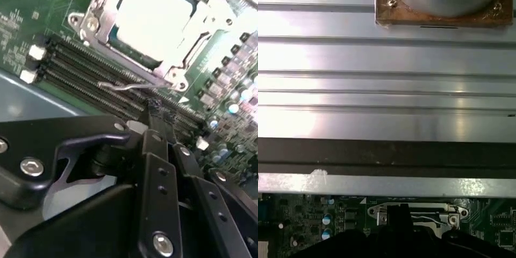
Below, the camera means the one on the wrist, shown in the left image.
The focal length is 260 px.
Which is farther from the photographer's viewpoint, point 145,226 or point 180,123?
point 180,123

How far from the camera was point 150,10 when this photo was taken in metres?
0.171

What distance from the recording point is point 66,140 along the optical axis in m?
0.089

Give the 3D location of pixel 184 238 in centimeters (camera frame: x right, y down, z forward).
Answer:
(1.7, 3.3, 7.5)

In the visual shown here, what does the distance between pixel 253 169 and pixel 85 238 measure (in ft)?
0.681

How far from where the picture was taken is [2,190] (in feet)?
0.223

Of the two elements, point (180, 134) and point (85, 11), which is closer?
point (85, 11)

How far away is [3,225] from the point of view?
6.4cm

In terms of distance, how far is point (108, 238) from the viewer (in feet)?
0.214

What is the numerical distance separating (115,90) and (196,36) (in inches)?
2.88

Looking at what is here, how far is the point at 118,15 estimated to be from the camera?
0.175 metres

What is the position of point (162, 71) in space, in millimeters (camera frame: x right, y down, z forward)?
(25, -43, 193)

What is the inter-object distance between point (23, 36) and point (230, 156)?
0.203m

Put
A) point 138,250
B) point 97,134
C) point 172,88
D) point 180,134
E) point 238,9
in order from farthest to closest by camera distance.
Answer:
point 180,134, point 172,88, point 238,9, point 97,134, point 138,250

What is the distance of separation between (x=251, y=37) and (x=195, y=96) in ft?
0.189

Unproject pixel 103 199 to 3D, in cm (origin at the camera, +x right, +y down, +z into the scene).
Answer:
(-0.8, 2.1, 7.7)

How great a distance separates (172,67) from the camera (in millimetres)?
193

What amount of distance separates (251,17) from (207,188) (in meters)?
0.141

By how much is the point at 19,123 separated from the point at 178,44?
0.439ft

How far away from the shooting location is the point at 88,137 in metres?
0.097

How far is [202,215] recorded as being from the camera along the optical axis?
82mm

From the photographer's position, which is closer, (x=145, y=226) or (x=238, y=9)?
(x=145, y=226)

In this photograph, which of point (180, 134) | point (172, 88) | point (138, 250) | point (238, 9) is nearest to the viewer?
point (138, 250)
